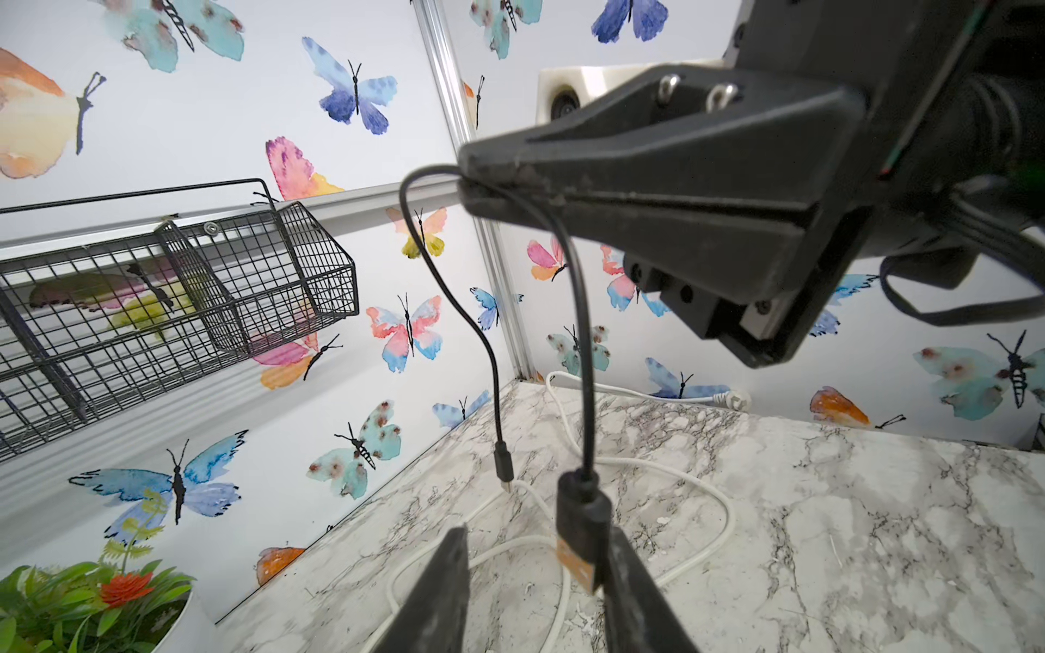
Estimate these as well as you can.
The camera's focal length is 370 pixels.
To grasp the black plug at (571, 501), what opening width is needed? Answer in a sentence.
That'd be about 0.013m.
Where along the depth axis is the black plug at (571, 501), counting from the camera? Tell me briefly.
Estimated at 0.087m.
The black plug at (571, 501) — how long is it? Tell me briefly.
close to 0.029m
